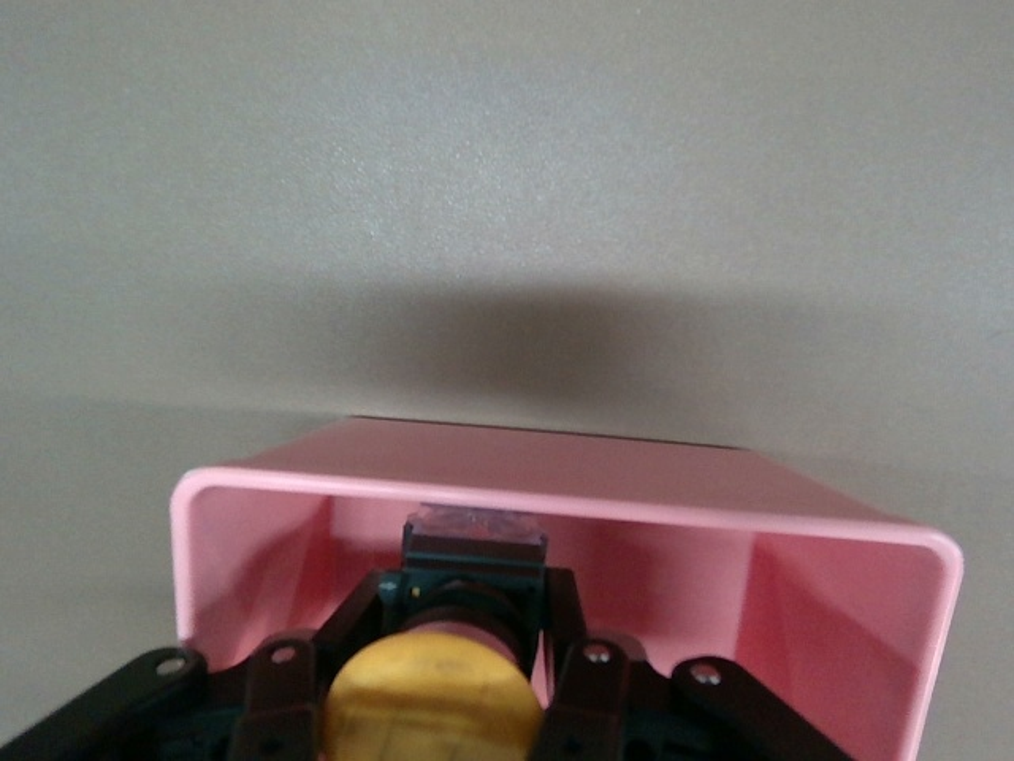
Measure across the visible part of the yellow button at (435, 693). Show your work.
Actual size ≈ 3.4 cm
Edges: (328, 693), (533, 693)
Size in pixels = 533 - 328 = 205 px
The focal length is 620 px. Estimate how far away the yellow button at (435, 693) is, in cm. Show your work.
Distance from the camera = focal length × actual size / size in pixels = 620 × 3.4 / 205 = 10.3 cm
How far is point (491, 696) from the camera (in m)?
0.101
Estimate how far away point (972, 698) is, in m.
0.194
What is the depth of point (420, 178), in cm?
16.7
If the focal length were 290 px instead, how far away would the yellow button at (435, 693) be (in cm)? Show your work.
Distance from the camera = focal length × actual size / size in pixels = 290 × 3.4 / 205 = 4.8 cm
